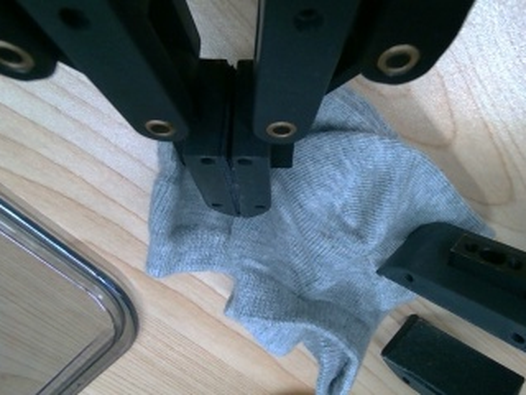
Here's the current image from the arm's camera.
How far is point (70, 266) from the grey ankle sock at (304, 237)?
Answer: About 99 mm.
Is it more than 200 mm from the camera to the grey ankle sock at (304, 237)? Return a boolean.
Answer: False
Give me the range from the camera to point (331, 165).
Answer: About 92 mm.
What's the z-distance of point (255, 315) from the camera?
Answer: About 103 mm.
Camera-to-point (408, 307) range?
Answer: About 137 mm.
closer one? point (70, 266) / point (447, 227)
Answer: Point (447, 227).
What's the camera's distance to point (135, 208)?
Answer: About 131 mm.
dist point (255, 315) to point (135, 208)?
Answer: About 60 mm.
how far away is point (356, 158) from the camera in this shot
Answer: About 96 mm.
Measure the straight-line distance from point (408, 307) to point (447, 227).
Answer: About 49 mm.
